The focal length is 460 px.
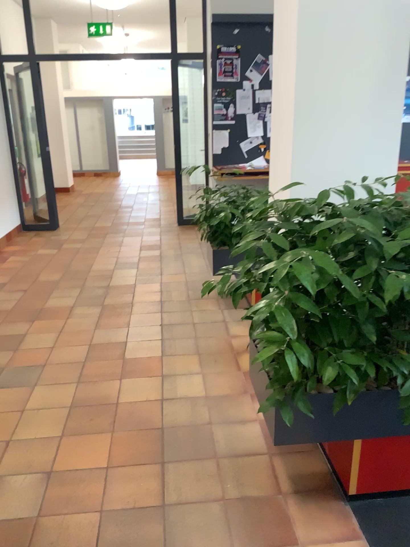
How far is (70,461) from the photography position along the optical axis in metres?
2.11

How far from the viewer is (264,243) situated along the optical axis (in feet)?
5.48

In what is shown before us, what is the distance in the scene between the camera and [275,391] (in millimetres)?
1644

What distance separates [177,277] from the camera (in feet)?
14.6

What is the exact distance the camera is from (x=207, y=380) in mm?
2756

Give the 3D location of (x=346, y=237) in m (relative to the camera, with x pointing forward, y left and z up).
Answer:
(1.56, -0.49, 0.10)

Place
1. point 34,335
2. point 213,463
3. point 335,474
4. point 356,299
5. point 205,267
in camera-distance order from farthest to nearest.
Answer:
1. point 205,267
2. point 34,335
3. point 213,463
4. point 335,474
5. point 356,299

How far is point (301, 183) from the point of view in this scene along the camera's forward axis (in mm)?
2307

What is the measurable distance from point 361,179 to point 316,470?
1.27 metres

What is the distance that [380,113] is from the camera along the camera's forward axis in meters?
2.39

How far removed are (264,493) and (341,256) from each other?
105 centimetres

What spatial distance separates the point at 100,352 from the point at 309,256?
2067mm

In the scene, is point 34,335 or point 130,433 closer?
point 130,433

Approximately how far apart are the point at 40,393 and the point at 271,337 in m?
1.74

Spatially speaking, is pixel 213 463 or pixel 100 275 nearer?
pixel 213 463

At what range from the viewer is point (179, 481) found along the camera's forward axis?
1.98 meters

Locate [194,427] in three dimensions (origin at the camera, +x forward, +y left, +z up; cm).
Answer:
(234, 5, -82)

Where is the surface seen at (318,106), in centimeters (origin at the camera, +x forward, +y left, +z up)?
(235, -59, 83)

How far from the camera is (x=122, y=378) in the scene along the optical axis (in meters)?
2.79

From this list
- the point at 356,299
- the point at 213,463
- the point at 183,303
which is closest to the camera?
the point at 356,299

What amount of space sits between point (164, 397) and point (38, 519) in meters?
0.93

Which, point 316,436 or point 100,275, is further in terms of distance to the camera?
point 100,275

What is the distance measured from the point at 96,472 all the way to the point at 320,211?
1490 mm
